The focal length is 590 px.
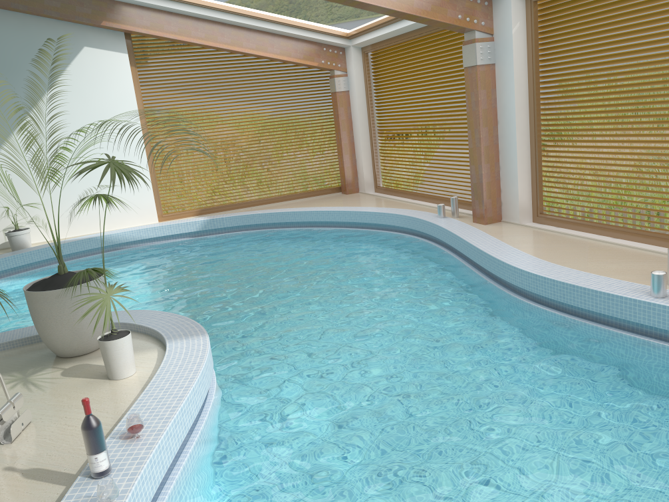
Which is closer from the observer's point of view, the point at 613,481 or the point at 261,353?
the point at 613,481

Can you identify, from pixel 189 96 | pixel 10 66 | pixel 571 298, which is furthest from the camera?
pixel 189 96

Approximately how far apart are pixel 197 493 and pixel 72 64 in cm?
966

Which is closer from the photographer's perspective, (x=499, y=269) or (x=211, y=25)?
(x=499, y=269)

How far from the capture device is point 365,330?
5660mm

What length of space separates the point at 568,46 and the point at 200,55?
7451 millimetres

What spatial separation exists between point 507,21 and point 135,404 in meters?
6.51

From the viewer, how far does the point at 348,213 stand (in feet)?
34.2

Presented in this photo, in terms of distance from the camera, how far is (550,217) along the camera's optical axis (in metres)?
7.89

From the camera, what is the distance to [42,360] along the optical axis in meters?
5.09

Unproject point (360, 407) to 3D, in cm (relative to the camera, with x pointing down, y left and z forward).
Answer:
(112, -19, 421)

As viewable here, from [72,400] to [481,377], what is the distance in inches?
118

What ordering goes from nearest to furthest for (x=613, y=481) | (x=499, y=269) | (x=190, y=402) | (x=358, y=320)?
(x=613, y=481) → (x=190, y=402) → (x=358, y=320) → (x=499, y=269)

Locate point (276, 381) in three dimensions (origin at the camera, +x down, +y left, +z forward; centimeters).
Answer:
(106, 46, 476)

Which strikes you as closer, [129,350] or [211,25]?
[129,350]

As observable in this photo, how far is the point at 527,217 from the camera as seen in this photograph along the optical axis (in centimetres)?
819

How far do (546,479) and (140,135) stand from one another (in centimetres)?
1020

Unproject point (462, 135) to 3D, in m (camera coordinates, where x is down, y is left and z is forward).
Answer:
(-1.91, -2.13, 9.80)

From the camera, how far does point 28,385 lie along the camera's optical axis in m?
4.59

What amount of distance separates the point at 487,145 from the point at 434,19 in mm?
1827

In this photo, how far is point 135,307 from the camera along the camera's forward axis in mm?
7242

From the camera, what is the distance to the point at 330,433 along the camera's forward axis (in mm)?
3910

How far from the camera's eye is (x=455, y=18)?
7.66 metres
